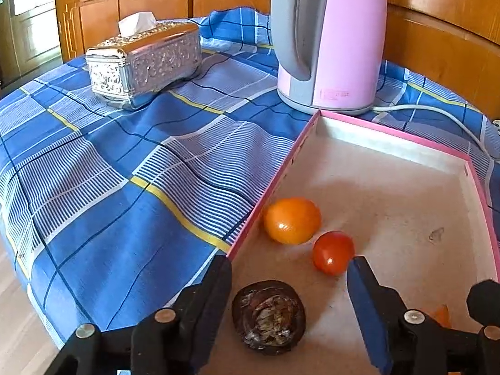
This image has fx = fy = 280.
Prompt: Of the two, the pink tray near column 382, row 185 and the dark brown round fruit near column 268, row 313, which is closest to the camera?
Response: The nearer one is the dark brown round fruit.

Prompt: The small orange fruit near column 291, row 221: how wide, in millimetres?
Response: About 39 mm.

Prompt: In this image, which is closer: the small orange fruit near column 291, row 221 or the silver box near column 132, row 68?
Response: The small orange fruit, by the look of it.

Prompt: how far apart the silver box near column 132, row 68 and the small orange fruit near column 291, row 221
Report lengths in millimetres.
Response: It comes to 313 mm.

